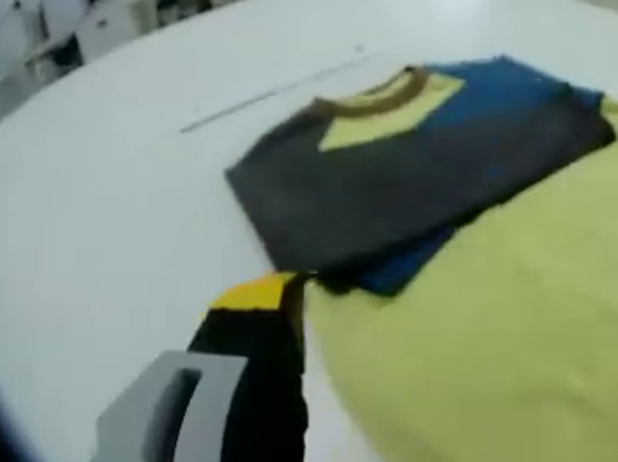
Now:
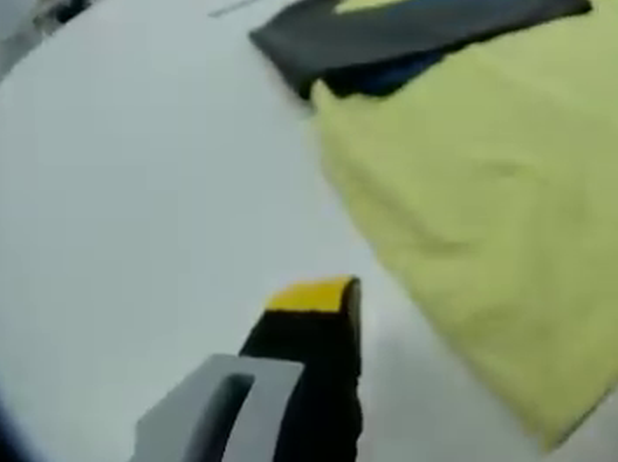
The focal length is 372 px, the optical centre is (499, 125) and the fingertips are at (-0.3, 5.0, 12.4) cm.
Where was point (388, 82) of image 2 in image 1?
[392, 276]
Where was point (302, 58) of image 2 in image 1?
[286, 229]
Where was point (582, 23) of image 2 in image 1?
[609, 159]
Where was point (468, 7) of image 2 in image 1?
[477, 150]
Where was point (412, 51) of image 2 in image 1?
[416, 228]
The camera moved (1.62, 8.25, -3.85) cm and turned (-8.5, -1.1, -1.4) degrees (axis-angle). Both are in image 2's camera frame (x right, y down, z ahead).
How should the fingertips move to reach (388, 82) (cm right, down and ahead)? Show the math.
Same point in image 1: (392, 276)
Lens distortion: too large to triangulate
Depth ≈ 23.6 cm
Right of the camera ≈ -7.3 cm
Down from the camera ≈ -2.8 cm
Offset = (right, down, depth) - fingertips = (-7.3, -2.8, 23.6) - (-0.3, 5.0, 12.4) = (-7.0, -7.8, 11.2) cm
If I closed now, would that point be between the fingertips? no
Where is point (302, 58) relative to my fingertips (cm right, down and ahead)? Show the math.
Same point in image 1: (286, 229)
Lens distortion: too large to triangulate
Depth ≈ 24.9 cm
Right of the camera ≈ -14.8 cm
Down from the camera ≈ -5.0 cm
Offset = (right, down, depth) - fingertips = (-14.8, -5.0, 24.9) - (-0.3, 5.0, 12.4) = (-14.5, -10.0, 12.5) cm
If I closed now, would that point be between the fingertips? no
